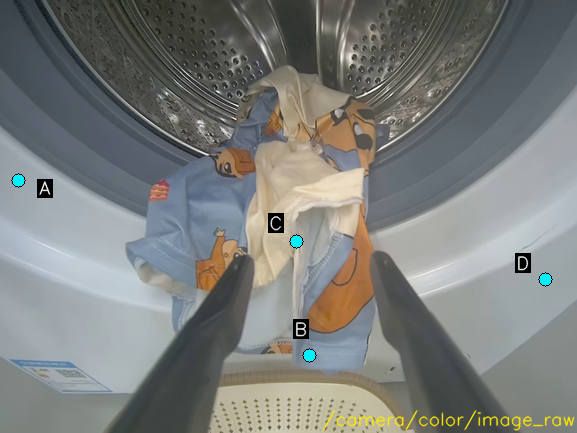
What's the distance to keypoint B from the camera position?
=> about 195 millimetres
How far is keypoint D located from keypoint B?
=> about 186 millimetres
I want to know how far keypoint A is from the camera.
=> about 177 millimetres
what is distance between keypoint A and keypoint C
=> about 163 millimetres
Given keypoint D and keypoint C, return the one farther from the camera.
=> keypoint D
